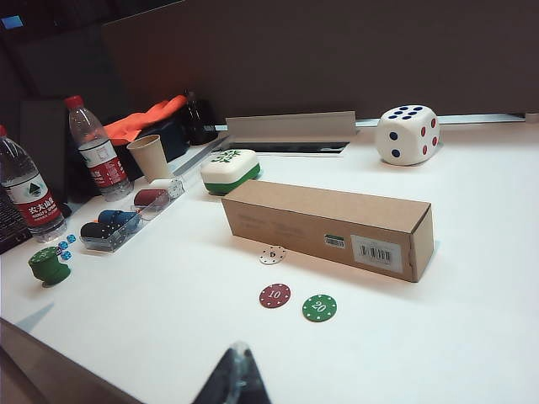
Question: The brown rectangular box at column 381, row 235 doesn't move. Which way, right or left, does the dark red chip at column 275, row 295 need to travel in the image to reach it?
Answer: right

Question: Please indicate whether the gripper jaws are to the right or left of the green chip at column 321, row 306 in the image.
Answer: left

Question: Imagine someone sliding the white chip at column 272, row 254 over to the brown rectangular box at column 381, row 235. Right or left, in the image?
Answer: right

